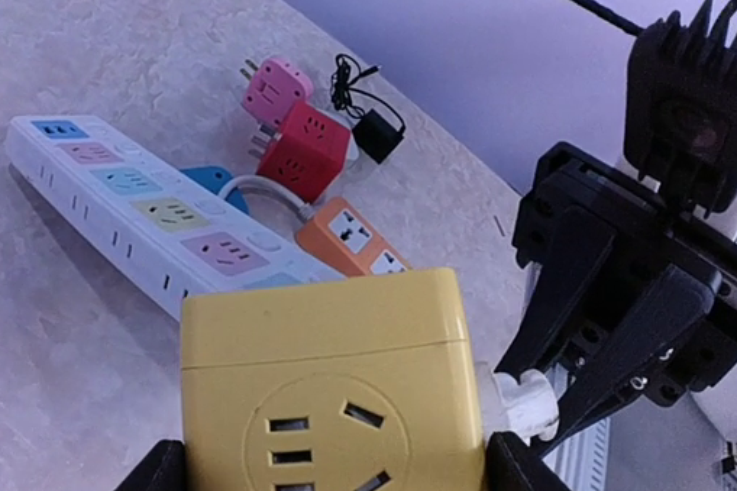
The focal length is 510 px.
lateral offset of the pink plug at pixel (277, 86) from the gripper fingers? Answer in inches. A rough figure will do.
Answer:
Approximately 2 inches left.
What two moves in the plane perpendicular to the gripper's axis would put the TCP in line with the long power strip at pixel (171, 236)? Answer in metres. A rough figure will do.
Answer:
It's 0.08 metres left and 0.04 metres down.
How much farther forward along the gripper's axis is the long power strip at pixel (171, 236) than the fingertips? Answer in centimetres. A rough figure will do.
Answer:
Roughly 16 centimetres ahead of the tips.
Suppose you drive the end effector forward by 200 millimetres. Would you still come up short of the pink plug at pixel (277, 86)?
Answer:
Yes
